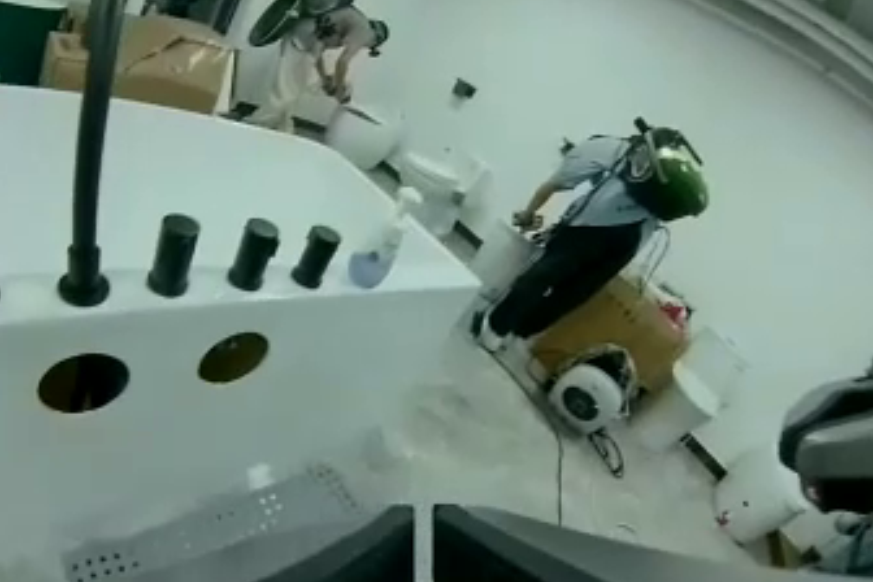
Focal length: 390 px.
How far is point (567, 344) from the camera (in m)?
2.014
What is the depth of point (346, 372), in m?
0.767
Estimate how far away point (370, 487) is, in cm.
99.5
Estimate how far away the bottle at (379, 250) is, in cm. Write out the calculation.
True size ≈ 16.4 cm
Endpoints: (356, 284), (420, 195)
Size in the image = sqrt((420 - 356)^2 + (284 - 195)^2) = 110 px
Distance = focal length * true size / size in the image = 390 * 16.4 / 110 = 58.1 cm
